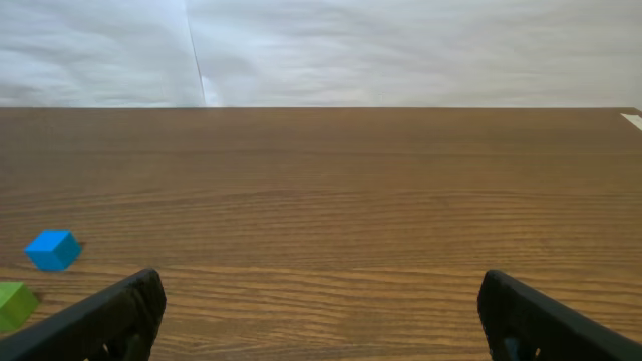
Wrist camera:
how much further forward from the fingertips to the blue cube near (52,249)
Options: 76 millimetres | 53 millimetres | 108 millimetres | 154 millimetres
154 millimetres
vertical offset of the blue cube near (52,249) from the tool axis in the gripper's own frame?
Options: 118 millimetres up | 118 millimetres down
118 millimetres down
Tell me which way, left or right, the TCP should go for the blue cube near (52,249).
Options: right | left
left
